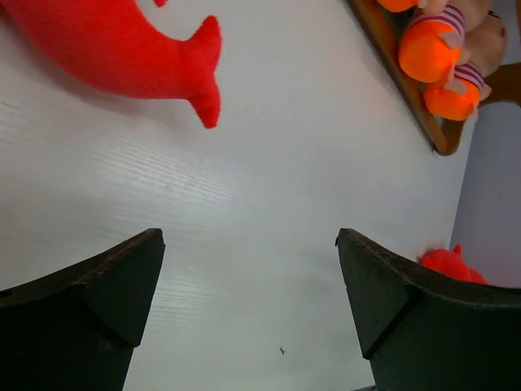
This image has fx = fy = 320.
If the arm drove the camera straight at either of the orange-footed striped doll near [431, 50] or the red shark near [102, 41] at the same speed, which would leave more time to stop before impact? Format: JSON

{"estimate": "the orange-footed striped doll"}

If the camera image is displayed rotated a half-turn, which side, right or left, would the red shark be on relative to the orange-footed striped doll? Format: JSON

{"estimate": "right"}

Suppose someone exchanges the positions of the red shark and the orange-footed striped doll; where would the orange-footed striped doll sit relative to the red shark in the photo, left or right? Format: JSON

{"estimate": "left"}

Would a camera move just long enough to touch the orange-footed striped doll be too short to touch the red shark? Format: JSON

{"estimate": "no"}

